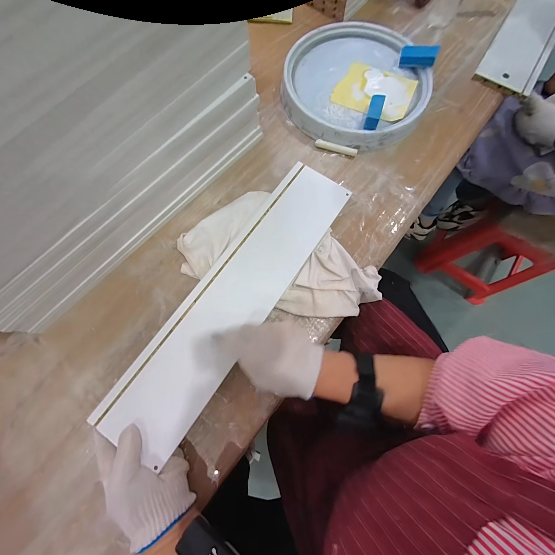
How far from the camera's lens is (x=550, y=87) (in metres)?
0.738

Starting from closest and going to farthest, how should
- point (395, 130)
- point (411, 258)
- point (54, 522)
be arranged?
point (54, 522)
point (395, 130)
point (411, 258)

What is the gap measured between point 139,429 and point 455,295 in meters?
1.472

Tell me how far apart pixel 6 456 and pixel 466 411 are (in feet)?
1.929

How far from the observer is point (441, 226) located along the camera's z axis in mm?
1240

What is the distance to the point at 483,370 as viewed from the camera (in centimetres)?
24.5

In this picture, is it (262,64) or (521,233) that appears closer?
(262,64)

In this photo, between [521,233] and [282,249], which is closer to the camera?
[282,249]

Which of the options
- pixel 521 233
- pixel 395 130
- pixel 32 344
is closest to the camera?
pixel 32 344

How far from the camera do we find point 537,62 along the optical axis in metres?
0.575

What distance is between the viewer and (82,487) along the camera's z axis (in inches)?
13.54

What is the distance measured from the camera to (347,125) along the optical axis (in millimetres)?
489

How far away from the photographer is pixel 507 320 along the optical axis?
1349mm

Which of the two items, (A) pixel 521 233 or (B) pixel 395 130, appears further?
(A) pixel 521 233

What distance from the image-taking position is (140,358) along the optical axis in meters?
0.355

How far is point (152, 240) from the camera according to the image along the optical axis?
446 mm

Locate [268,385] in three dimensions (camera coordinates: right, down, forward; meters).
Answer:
(-0.011, 0.137, 0.316)

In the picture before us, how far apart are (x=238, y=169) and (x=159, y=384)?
39.5 centimetres

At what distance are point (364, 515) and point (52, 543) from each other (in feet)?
1.349

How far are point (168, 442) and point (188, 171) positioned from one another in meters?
0.407

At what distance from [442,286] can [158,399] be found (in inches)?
55.45

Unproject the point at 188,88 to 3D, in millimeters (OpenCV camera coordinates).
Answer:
(-121, -260, 343)

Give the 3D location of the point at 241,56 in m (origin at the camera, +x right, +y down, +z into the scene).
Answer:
(-0.052, -0.321, 0.364)
